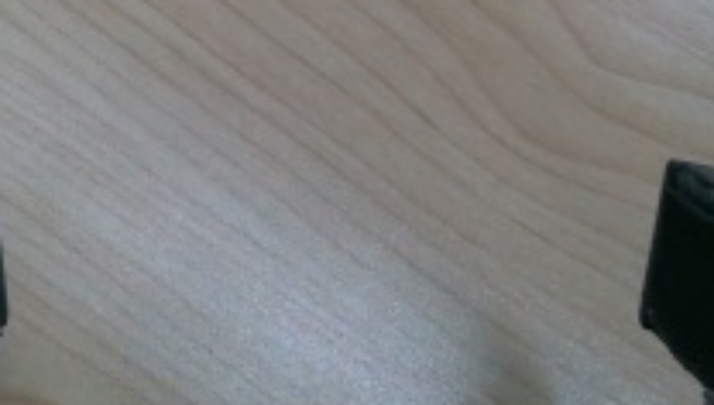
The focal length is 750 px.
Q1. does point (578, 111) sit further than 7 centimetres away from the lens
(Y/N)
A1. Y

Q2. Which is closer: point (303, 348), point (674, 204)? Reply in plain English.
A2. Point (674, 204) is nearer the lens.

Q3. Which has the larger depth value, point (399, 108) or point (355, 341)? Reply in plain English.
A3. Looks like point (399, 108).

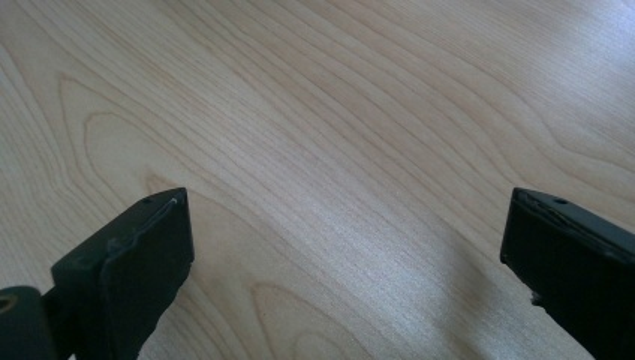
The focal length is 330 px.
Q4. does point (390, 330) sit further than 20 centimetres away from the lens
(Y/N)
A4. N

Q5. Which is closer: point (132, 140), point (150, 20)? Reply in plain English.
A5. Point (132, 140) is nearer the lens.

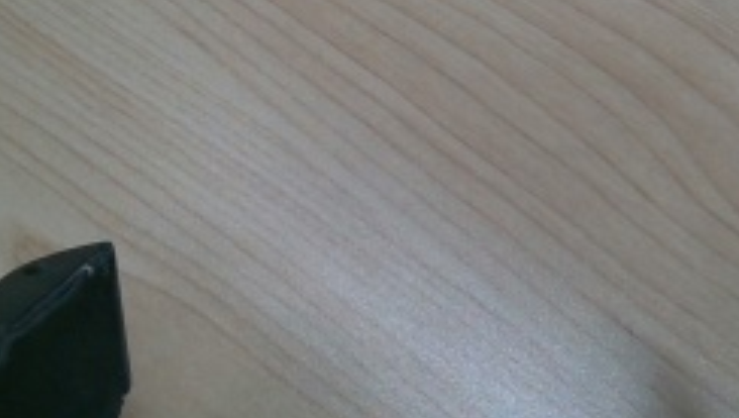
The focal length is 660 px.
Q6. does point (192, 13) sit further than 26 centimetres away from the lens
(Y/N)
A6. N

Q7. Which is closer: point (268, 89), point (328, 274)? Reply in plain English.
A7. Point (328, 274) is nearer the lens.

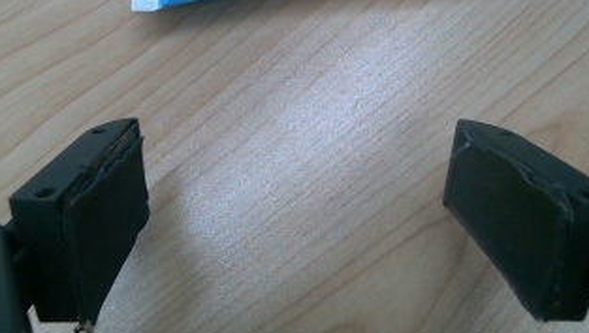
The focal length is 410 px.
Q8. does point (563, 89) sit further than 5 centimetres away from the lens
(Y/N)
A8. Y

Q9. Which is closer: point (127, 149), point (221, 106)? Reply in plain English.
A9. Point (127, 149) is nearer the lens.

